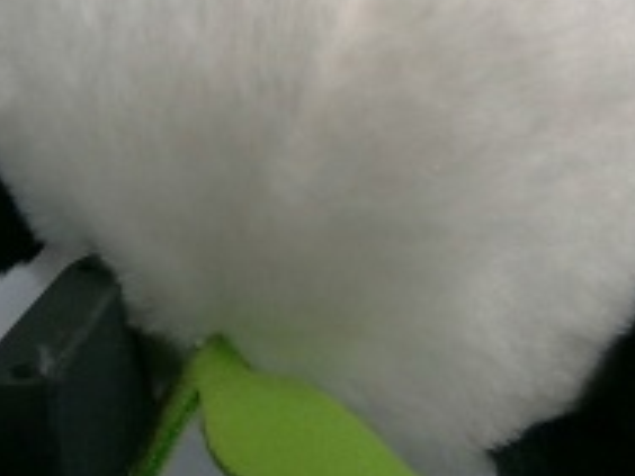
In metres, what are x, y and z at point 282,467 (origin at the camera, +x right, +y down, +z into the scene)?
(-0.003, 0.020, 0.065)

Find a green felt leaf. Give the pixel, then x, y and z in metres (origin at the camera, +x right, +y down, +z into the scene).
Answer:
[312,454], at (0.000, 0.019, 0.066)

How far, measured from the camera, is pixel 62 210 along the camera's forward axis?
81 mm

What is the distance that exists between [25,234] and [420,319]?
0.053 metres

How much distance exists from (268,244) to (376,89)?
1.8 cm

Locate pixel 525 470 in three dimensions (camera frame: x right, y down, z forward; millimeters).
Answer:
(23, 25, 79)

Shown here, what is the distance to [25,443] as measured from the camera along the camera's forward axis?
0.208ft

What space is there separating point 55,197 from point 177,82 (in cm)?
2.2

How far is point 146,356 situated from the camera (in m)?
0.088

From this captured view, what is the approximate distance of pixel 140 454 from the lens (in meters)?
0.084

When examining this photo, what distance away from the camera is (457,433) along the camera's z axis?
0.075 m

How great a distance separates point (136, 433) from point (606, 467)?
5.3 centimetres

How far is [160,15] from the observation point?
6.9 centimetres

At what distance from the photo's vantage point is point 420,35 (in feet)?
0.210

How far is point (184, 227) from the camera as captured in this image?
2.86 inches
